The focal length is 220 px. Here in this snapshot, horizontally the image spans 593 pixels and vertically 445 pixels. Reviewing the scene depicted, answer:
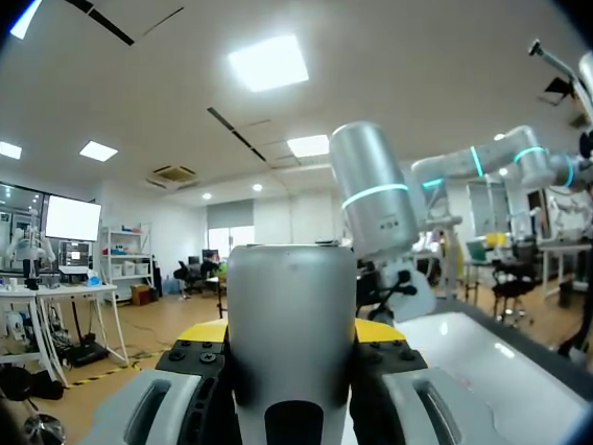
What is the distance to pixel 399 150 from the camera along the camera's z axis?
3485 mm

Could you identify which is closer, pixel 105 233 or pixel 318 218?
pixel 105 233

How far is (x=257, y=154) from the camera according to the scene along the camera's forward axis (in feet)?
11.590

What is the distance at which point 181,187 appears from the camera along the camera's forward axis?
4605 millimetres

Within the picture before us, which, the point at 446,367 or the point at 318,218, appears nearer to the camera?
the point at 446,367

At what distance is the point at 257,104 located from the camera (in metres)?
2.286

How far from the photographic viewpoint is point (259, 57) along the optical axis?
1479mm

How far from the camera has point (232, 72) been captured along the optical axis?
5.604 ft

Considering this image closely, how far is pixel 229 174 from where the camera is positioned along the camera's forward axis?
4277mm

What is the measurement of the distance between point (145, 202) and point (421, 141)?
5.750 m

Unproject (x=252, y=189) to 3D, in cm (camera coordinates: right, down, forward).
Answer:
(-101.4, -75.5, 496.6)

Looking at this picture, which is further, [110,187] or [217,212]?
[217,212]

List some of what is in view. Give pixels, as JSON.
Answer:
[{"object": "probe", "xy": [290, 324]}]

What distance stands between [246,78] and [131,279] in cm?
428.4

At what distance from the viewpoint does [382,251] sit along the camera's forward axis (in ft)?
0.840

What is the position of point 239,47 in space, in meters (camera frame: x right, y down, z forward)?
(-0.485, -1.507, 1.415)

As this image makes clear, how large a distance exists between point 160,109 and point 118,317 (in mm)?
3028

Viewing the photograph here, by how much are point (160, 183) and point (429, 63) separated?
513.0cm
